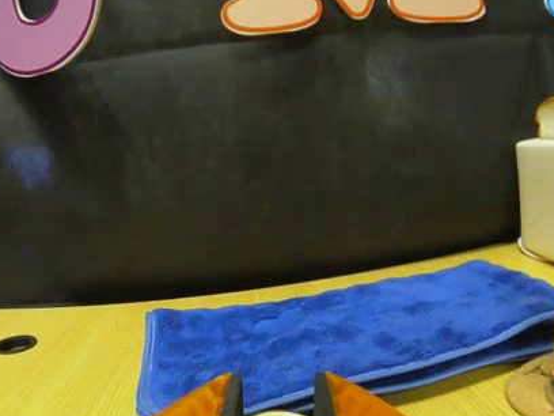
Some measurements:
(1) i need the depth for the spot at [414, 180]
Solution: 52.0 centimeters
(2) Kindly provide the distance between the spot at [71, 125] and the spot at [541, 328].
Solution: 52.8 centimeters
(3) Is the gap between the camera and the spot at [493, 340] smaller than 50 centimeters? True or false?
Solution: true
